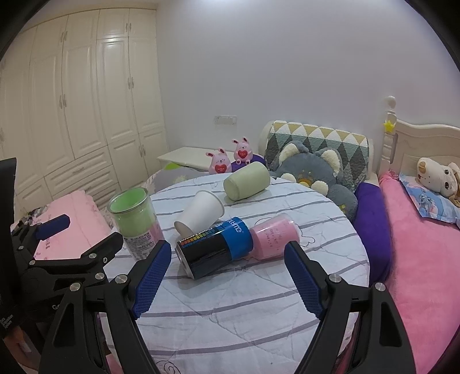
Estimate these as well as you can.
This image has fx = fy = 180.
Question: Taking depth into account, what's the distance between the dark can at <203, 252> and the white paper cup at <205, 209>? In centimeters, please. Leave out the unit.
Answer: 10.7

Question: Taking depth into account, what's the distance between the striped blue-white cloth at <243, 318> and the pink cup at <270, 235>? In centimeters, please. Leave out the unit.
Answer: 12.7

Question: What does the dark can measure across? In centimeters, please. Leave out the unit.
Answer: 6.0

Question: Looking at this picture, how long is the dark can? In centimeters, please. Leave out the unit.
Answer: 11.2

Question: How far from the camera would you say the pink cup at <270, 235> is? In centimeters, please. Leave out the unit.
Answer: 25.7

